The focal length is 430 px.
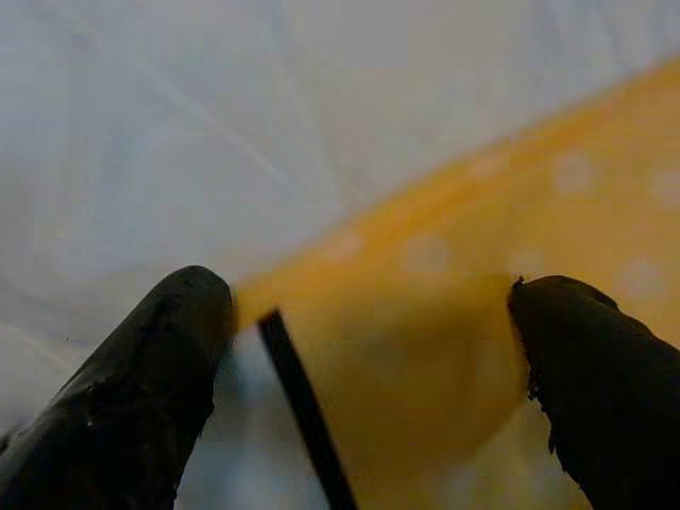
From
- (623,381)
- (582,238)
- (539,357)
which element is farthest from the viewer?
(582,238)

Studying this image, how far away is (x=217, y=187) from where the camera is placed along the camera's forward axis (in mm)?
116

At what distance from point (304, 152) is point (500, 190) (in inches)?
2.07

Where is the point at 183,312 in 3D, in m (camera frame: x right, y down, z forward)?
(-0.029, 0.011, 0.079)

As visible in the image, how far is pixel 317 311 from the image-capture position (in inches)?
4.07

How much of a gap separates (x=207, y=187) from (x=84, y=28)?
5.4 cm

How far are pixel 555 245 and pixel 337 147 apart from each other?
0.061m

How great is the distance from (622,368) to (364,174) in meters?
0.072

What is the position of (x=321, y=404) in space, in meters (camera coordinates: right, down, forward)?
(-0.004, 0.034, 0.097)

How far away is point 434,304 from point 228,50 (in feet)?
0.281

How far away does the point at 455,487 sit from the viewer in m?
0.101

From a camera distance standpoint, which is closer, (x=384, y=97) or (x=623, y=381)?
(x=623, y=381)

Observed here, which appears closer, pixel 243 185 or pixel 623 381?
pixel 623 381

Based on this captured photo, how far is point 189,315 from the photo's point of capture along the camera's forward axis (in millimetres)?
80

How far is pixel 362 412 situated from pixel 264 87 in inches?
3.41

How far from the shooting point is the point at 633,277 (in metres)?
0.105

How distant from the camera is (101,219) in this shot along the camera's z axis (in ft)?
0.374

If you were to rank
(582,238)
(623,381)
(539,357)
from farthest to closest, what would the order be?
1. (582,238)
2. (539,357)
3. (623,381)

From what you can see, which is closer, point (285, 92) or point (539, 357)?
point (539, 357)

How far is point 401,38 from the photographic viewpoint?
0.382 ft

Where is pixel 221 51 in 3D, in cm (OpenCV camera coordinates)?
(-3.1, -5.4, 11.5)

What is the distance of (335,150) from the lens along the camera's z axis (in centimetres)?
11.6

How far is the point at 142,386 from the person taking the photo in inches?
2.52
